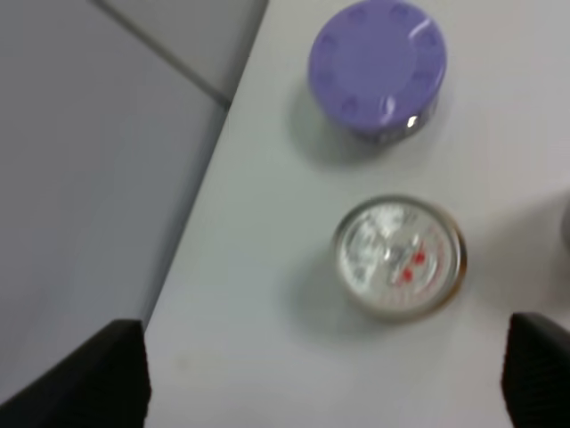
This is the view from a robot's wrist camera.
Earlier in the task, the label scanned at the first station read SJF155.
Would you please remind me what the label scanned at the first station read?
SJF155
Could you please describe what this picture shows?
A slightly blurry view from above shows a round purple object and a round, shiny metallic object with red marks on a white surface, with a grey area to the left and dark gripper fingers at the lower corners.
What's the camera depth reading for the purple lid @ (376,65)?
~29.2 cm.
How far do you reckon the purple lid @ (376,65) is from the surface at (454,308)?
~14.4 cm.
The surface at (370,325) — depth?
~32.5 cm.
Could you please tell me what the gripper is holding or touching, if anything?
The gripper does not appear to be holding or touching anything.
